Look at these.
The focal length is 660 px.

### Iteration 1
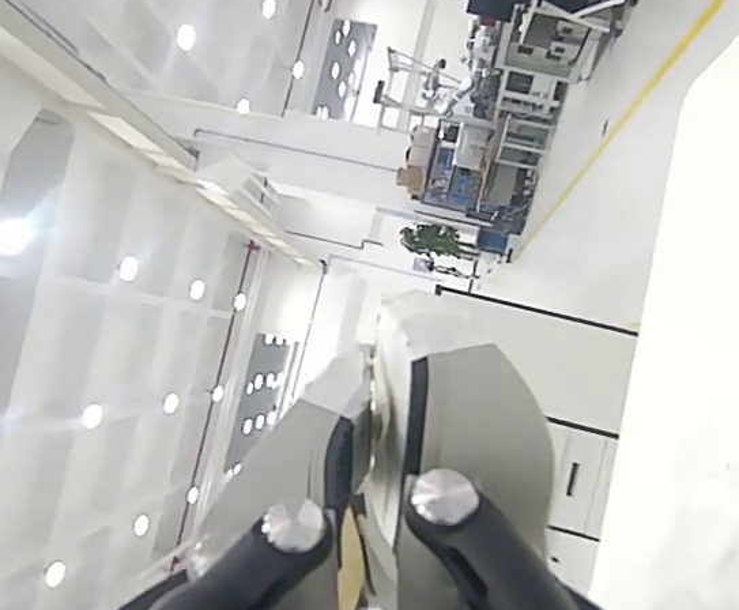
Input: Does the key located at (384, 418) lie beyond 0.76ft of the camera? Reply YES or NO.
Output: NO.
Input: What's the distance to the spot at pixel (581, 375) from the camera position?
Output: About 6.2ft.
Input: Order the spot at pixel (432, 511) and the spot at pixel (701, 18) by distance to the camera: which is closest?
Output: The spot at pixel (432, 511).

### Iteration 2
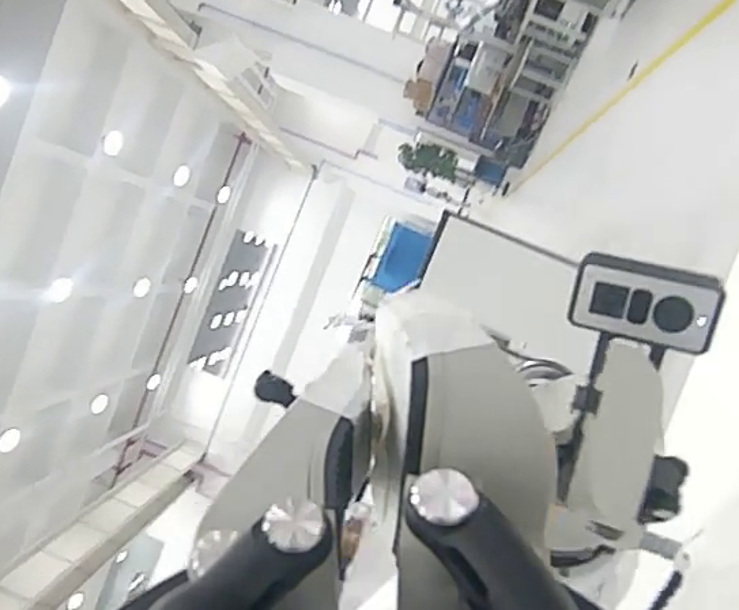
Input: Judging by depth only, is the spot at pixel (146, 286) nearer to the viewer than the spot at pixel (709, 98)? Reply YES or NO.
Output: NO.
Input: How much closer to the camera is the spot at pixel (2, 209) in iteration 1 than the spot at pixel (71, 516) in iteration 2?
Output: 5.8ft.

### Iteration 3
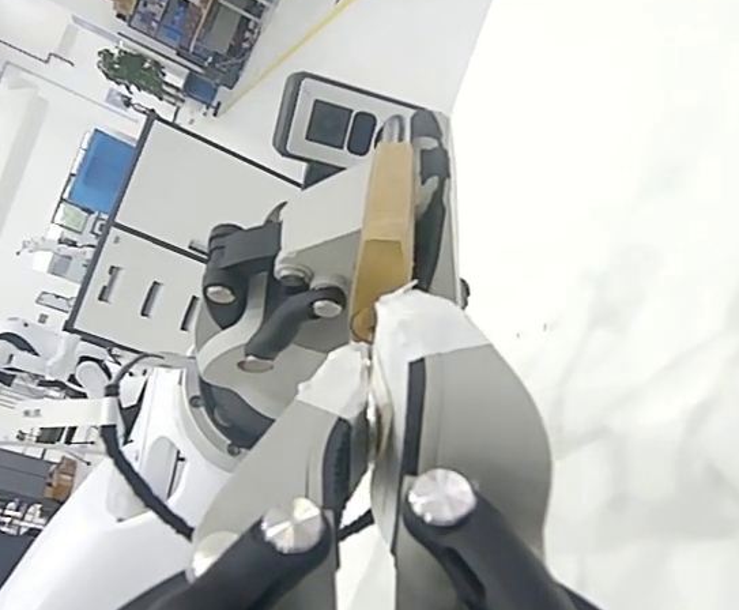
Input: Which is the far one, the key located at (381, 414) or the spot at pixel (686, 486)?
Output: The spot at pixel (686, 486).
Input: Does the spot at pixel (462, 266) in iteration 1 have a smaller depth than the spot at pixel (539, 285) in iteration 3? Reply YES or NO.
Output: NO.
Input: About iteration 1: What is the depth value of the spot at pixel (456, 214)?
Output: About 19.0ft.
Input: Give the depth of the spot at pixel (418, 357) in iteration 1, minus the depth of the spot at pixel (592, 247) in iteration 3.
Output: -0.9ft.
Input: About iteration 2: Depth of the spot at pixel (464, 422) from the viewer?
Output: About 0.3ft.
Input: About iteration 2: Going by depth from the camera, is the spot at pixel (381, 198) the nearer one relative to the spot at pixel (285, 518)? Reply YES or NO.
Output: NO.
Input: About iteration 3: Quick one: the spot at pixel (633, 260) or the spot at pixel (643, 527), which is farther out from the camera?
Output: The spot at pixel (633, 260).
